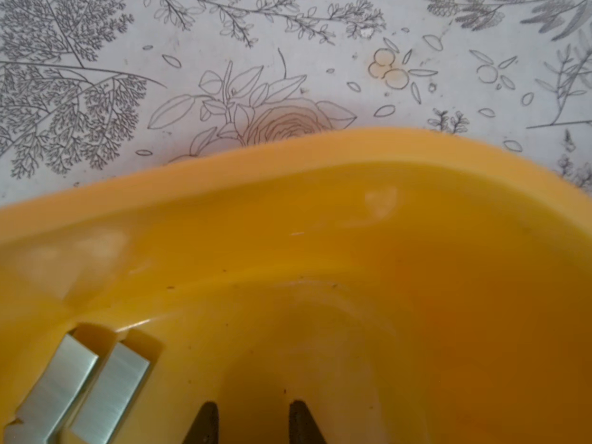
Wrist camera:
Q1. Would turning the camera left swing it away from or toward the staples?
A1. toward

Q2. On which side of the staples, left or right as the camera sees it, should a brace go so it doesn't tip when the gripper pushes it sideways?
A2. left

